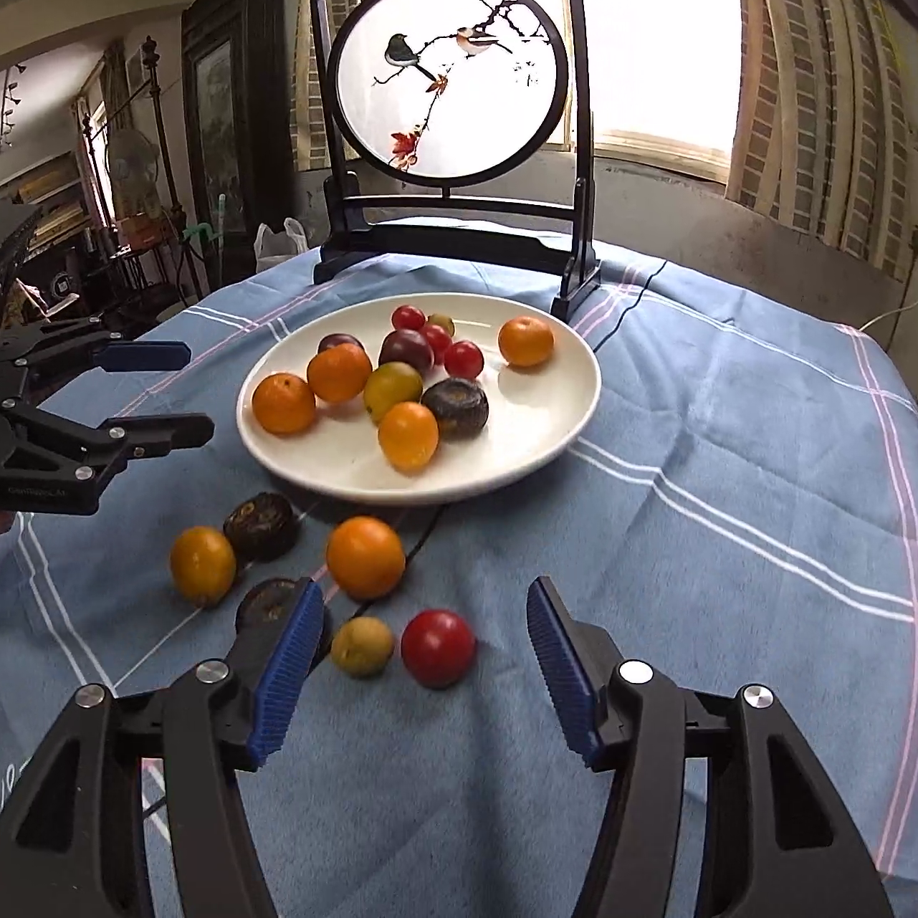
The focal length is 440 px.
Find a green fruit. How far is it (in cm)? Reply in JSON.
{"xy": [393, 382], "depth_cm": 27.6}
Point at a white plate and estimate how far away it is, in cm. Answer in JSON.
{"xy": [540, 408], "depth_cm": 29.6}
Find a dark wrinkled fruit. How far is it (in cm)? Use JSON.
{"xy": [457, 402], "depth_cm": 27.0}
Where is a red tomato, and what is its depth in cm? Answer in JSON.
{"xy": [437, 644], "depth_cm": 16.4}
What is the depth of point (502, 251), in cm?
46.4
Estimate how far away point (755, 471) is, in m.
0.244
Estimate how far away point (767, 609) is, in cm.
17.3
